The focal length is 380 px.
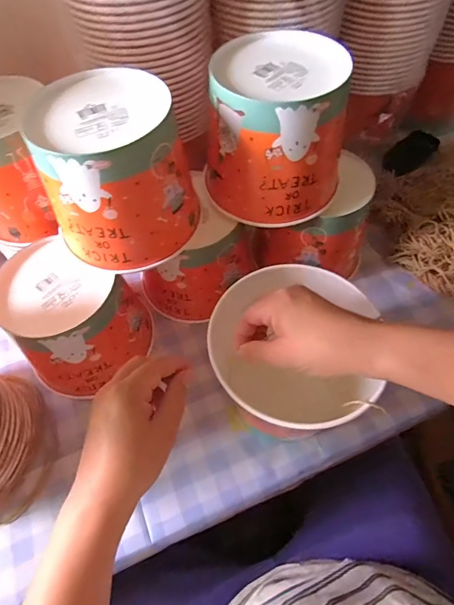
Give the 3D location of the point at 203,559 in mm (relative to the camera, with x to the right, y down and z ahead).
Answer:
(-34, 363, 546)

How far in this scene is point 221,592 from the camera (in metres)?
0.53

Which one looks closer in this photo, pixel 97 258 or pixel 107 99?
pixel 107 99

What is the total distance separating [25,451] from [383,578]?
389mm

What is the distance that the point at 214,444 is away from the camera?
428 millimetres

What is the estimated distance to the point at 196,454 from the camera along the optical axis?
1.391 ft

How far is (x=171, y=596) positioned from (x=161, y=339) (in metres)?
0.33

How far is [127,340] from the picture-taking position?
1.462ft

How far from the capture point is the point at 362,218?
0.46 m

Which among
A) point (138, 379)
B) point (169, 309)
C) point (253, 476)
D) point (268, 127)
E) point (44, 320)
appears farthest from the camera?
point (169, 309)

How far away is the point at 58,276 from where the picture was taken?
0.41 meters

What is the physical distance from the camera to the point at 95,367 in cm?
42.4

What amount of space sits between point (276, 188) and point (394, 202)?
28.8 centimetres

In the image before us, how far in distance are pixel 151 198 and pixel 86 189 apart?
0.185ft

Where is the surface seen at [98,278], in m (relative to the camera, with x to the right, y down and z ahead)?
(-0.139, -0.026, 0.403)

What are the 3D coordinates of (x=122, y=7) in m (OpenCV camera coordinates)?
(-0.106, -0.298, 0.369)

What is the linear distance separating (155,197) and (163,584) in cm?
49.2

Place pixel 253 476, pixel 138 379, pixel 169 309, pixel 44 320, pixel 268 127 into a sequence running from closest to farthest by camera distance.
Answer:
pixel 138 379 → pixel 268 127 → pixel 44 320 → pixel 253 476 → pixel 169 309

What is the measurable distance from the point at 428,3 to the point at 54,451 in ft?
2.30

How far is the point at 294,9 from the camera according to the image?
40.8 centimetres

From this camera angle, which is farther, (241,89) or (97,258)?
(97,258)

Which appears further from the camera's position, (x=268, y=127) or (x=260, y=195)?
(x=260, y=195)

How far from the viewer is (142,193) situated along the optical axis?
331 millimetres
